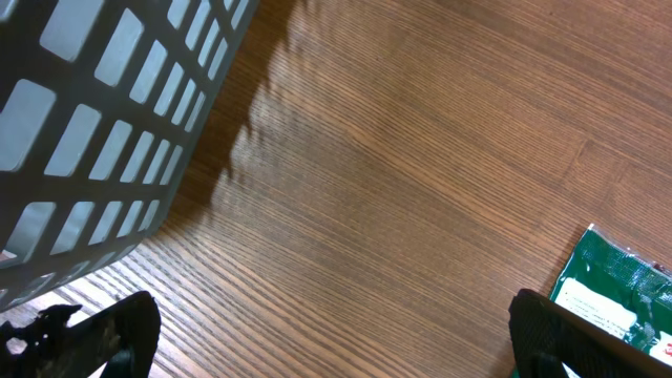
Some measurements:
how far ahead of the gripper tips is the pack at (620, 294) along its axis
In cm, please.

12.6 cm

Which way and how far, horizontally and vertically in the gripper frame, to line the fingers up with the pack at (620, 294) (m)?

right by 0.216 m and down by 0.113 m

